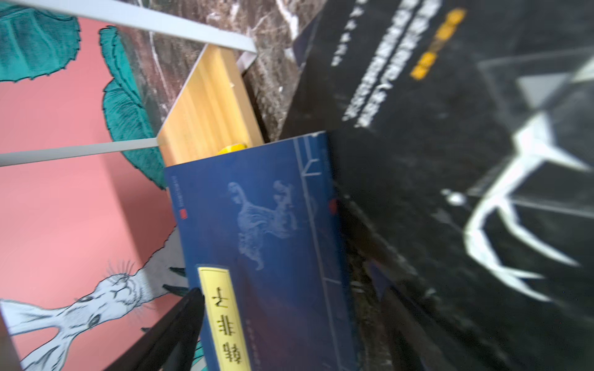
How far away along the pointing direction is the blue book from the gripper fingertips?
Approx. 36 millimetres

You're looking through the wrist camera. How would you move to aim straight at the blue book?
21 millimetres to the left; 26 millimetres up

